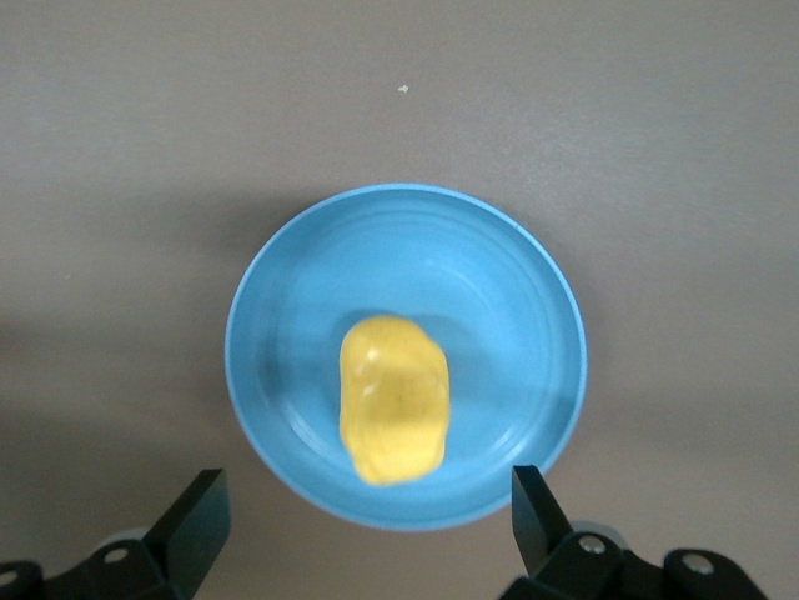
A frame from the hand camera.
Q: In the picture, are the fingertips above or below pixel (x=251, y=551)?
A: above
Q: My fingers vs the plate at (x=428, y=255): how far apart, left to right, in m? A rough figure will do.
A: 0.03 m to the right
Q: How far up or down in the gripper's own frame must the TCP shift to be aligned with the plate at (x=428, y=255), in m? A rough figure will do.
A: 0.07 m up
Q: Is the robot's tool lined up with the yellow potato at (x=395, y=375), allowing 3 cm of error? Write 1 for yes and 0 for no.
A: 1
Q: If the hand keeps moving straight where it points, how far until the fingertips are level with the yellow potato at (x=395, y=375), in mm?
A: 83 mm
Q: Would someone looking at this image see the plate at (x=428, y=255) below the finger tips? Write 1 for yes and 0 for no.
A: 0
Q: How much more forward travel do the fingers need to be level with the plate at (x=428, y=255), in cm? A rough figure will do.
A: 11 cm
